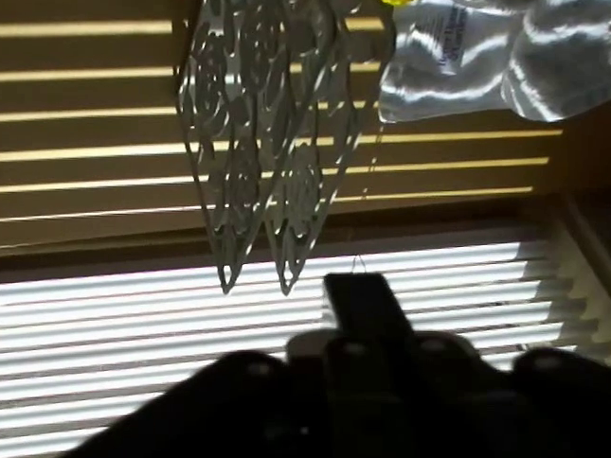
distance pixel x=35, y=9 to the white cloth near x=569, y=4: 29.7 centimetres
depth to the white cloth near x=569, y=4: 40.9 centimetres
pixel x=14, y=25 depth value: 37.1 centimetres
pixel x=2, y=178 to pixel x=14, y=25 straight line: 11.7 centimetres
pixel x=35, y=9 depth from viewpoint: 36.7 centimetres
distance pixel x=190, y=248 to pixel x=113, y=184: 9.4 centimetres
